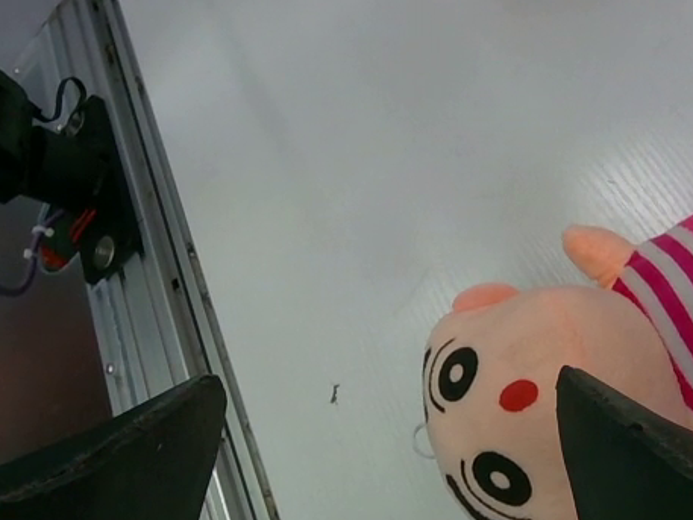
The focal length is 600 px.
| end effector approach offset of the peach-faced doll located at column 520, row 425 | 0.8 in |
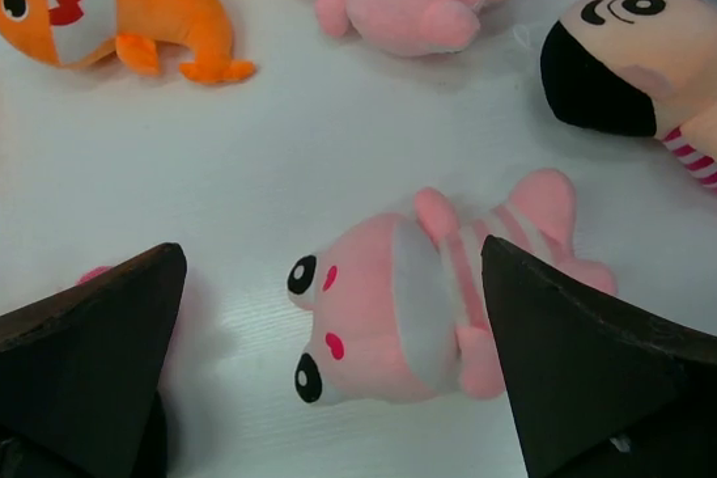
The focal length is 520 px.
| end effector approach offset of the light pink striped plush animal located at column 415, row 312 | 1.9 in |
